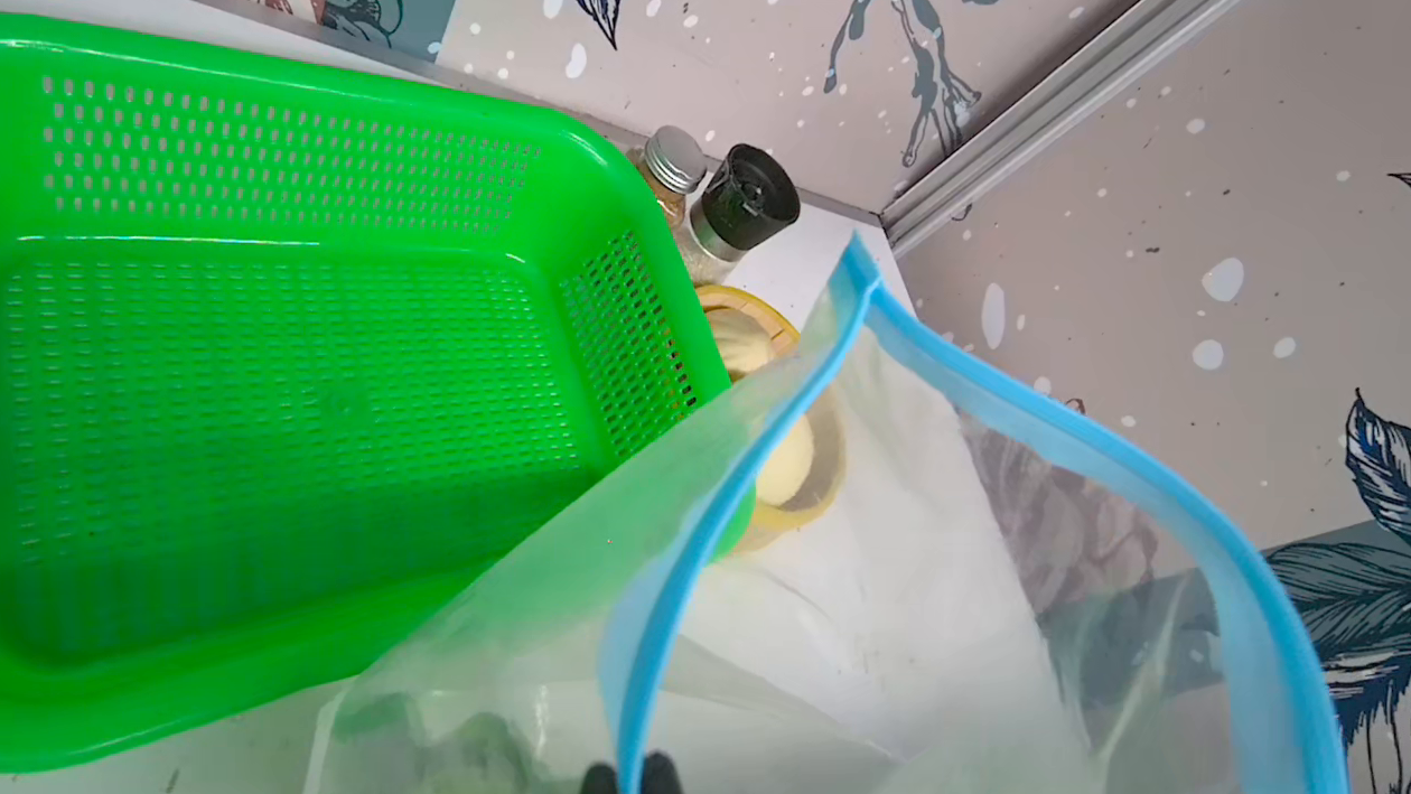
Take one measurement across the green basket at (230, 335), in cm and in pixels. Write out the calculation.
Physical size ≈ 26.8 cm
Opposite edges: (240, 710), (270, 58)
Apparent size = √((270 - 240)² + (710 - 58)²) = 653 px
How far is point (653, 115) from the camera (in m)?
0.718
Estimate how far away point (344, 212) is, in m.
0.433
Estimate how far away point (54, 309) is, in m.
0.348
